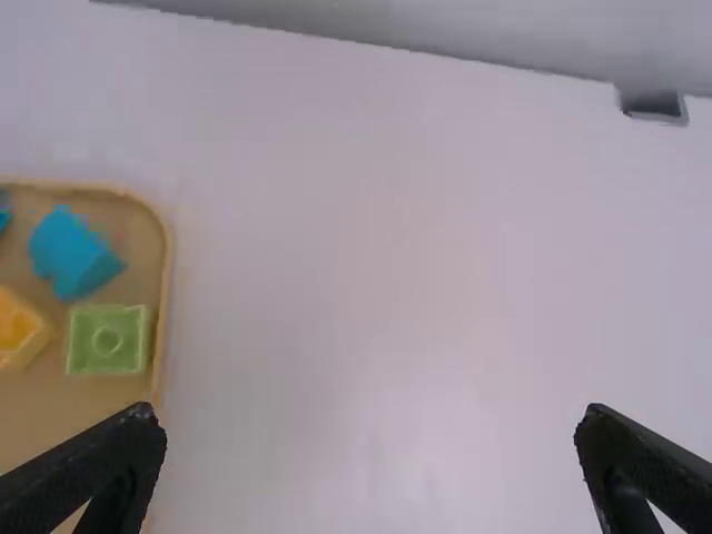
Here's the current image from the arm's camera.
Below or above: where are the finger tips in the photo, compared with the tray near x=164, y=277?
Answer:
In the photo, the finger tips are below the tray near x=164, y=277.
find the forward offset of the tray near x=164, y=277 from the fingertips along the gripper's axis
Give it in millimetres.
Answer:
141 millimetres in the pointing direction.
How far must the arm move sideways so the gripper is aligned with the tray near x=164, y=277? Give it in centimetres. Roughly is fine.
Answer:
That's 11 centimetres to the left.
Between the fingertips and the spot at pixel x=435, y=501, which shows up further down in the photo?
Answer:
The spot at pixel x=435, y=501 is further down in the photo.
